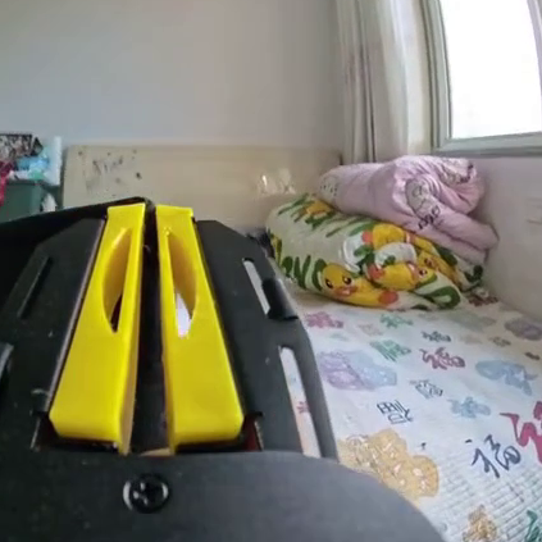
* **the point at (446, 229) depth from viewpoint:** 1.47 metres.
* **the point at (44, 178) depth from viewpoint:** 2.19 metres.
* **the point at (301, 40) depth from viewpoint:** 2.66 metres.
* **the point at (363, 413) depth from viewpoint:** 0.77 metres.
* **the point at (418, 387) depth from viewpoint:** 0.88 metres.
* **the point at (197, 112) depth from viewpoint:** 2.60 metres.
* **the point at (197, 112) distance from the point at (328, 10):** 1.48 metres.
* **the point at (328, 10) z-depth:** 2.65 metres.
